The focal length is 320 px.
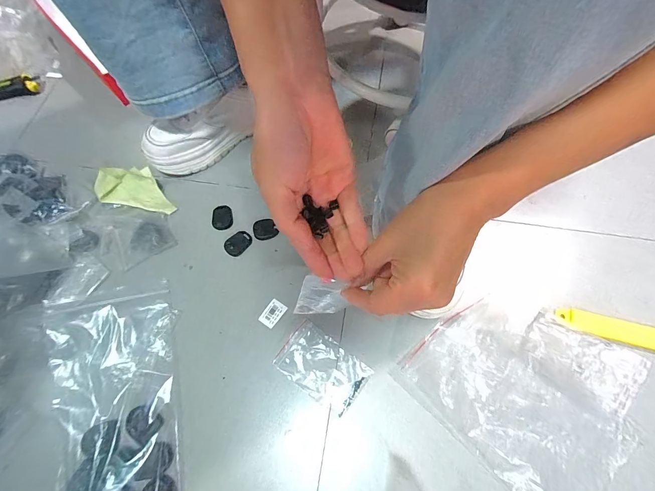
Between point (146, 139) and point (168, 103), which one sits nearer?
point (168, 103)

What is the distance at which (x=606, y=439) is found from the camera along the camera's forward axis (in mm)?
347

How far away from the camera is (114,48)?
356mm

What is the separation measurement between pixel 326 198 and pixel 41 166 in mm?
544

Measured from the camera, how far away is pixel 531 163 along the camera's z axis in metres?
0.207

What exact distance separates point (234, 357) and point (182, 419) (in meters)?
0.083

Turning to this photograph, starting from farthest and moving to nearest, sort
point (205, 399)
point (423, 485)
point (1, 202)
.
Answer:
1. point (1, 202)
2. point (205, 399)
3. point (423, 485)

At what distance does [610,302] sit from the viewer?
0.407 metres

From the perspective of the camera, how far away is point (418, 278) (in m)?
0.199

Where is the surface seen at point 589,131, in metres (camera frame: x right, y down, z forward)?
(0.160, -0.070, 0.197)

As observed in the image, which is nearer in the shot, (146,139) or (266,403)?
(266,403)

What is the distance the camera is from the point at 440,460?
351 millimetres

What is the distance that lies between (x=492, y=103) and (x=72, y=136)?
66.5 centimetres

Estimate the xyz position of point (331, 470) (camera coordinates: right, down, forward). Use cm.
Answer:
(0.5, 24.4, 35.0)

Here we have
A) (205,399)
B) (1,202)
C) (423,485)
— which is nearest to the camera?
(423,485)

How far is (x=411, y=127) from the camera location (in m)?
0.256

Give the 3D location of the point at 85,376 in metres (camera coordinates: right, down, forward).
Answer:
(-0.282, 0.152, 0.376)

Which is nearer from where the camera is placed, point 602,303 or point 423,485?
point 423,485

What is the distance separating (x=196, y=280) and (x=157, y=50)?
0.283 meters

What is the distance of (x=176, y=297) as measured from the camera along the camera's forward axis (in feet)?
1.401

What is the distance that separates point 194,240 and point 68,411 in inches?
9.54

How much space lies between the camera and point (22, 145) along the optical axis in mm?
542

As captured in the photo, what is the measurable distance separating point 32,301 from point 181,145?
27.7cm
